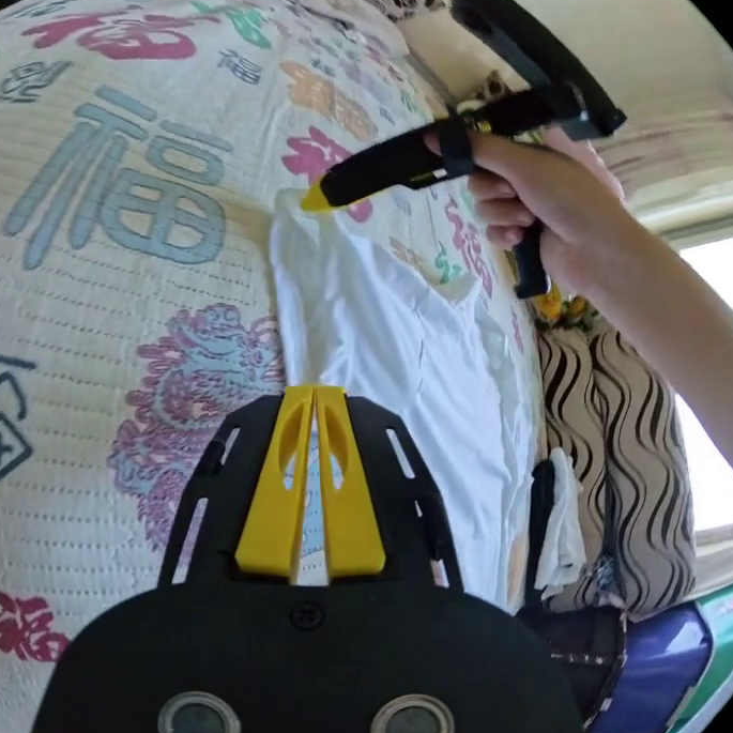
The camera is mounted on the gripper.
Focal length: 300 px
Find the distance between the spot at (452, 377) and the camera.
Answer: Roughly 36.8cm from the viewpoint.
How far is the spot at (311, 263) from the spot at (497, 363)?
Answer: The distance is about 40.1cm.
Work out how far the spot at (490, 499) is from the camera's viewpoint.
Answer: Roughly 41.4cm from the viewpoint.
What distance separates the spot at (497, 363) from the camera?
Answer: 51.4cm or so.
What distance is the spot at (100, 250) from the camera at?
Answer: Roughly 11.5cm from the viewpoint.
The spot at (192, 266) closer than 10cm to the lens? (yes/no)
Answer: No.
